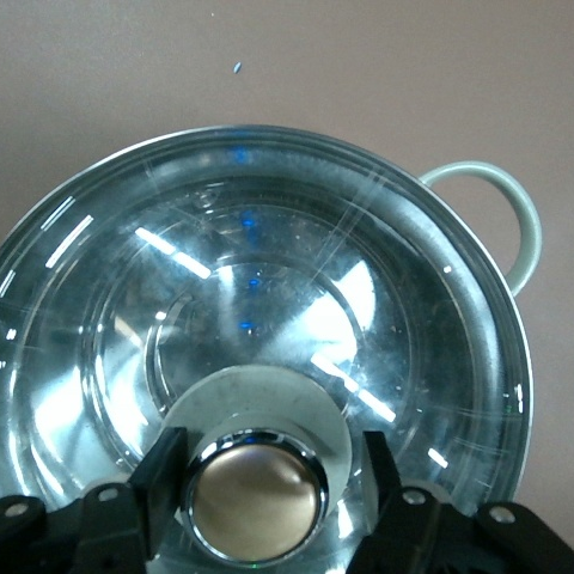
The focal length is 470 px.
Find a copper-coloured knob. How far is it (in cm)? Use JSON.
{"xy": [255, 493], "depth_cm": 14.3}
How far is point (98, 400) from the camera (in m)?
0.245
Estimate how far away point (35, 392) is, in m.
0.214
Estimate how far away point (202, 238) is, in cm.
24.3
